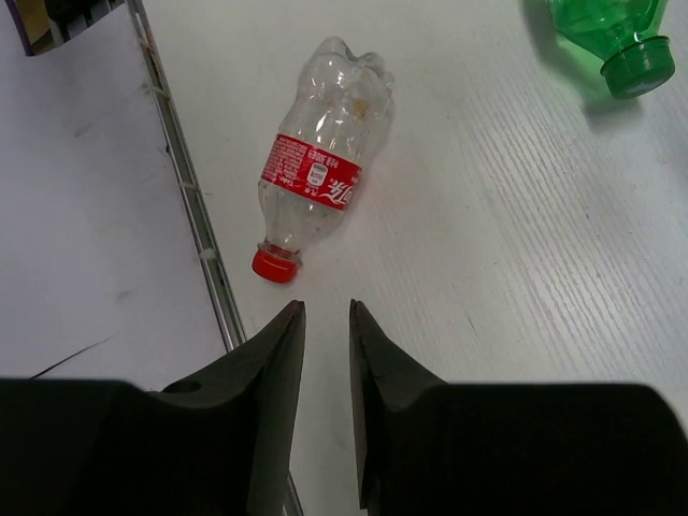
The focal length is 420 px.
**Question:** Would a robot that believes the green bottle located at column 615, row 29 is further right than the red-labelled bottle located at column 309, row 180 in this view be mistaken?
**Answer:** no

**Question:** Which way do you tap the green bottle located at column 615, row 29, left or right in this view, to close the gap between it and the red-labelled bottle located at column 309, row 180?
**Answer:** left

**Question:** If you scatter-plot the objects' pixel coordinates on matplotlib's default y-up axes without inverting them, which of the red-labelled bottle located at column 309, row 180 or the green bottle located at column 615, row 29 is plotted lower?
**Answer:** the green bottle

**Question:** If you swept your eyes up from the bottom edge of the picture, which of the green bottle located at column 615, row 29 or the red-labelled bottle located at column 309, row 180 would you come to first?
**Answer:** the red-labelled bottle

